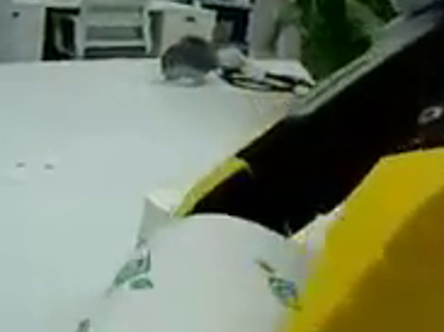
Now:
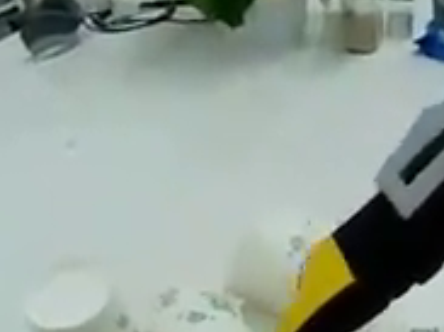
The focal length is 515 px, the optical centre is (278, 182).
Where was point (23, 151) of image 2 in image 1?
[144, 138]
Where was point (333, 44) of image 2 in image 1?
hidden
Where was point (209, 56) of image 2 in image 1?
hidden
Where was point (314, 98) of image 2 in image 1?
hidden
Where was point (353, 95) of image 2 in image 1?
hidden
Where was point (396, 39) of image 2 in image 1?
out of view
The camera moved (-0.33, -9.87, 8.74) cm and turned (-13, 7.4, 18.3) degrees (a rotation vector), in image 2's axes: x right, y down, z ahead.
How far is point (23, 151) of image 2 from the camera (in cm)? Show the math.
Same point in image 1: (144, 138)
Lens distortion: too large to triangulate
Depth ≈ 55.5 cm
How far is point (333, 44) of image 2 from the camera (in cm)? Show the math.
Same point in image 1: hidden, so can't triangulate
Depth ≈ 78.7 cm
